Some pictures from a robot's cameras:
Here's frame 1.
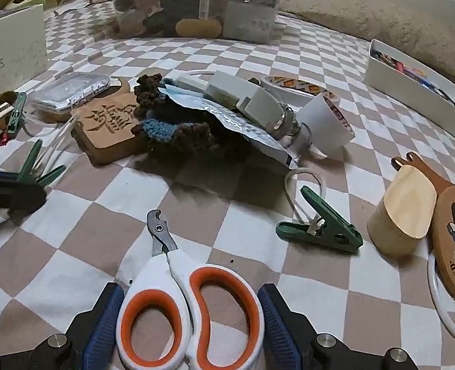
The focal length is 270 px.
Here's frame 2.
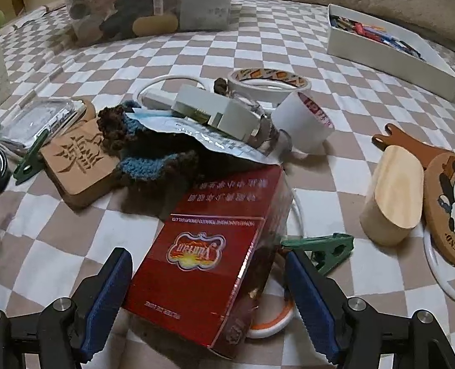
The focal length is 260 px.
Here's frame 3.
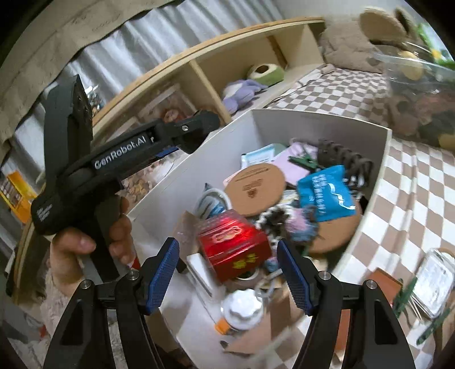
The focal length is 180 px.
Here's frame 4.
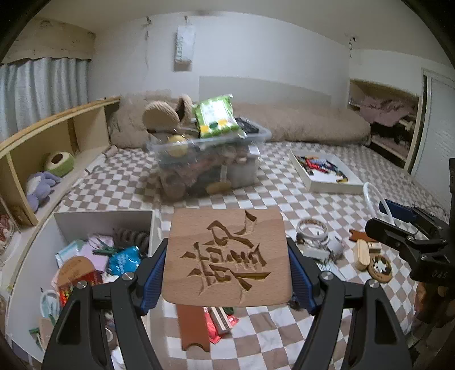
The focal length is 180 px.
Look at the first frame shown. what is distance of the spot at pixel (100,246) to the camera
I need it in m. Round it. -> 0.13 meters
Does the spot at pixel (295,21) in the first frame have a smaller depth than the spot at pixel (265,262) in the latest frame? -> nope
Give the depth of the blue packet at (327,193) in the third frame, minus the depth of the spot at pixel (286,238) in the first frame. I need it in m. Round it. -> 0.03 meters
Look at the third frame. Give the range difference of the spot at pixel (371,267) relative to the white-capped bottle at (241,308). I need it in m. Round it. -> 0.02 meters
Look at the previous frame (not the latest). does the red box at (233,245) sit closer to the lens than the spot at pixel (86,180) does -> nope
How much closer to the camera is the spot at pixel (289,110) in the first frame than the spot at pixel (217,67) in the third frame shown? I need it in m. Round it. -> 0.45 meters
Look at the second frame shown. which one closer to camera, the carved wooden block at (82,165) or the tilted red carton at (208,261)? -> the tilted red carton
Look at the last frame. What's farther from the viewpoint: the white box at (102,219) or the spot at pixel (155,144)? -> the spot at pixel (155,144)
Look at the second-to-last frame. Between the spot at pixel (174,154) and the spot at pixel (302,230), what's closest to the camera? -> the spot at pixel (302,230)
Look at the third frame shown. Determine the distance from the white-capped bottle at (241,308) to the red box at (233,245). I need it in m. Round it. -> 0.06 meters
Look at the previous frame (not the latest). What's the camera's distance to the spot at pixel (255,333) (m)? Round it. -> 0.12 meters
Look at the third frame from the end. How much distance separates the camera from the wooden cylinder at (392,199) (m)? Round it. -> 0.14 meters
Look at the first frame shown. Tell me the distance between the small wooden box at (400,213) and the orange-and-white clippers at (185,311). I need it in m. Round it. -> 0.14 meters
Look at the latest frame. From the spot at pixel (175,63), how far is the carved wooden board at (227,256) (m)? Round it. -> 1.31 meters
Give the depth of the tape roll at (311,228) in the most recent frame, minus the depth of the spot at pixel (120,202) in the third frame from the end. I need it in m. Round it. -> 0.27 meters
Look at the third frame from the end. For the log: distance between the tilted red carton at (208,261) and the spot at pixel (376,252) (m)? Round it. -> 0.11 meters
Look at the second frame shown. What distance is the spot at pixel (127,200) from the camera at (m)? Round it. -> 0.17 meters
